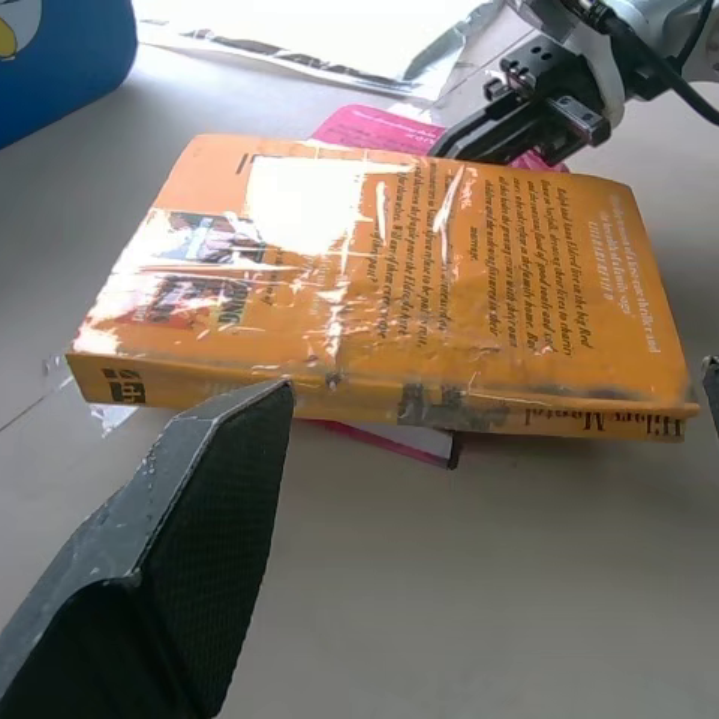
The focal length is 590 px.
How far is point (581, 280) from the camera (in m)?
0.236
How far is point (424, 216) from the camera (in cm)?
25.0
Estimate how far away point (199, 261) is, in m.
0.221
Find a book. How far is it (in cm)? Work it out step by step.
Position in the image: (420, 291)
Edge pixels: (116, 264), (668, 310)
Span in pixels = √((668 - 116)² + (310 - 264)²) = 554 px
Physical span ≈ 20.9 cm
Depth = focal length × physical span / span in pixels = 590 × 20.9 / 554 = 22.3 cm
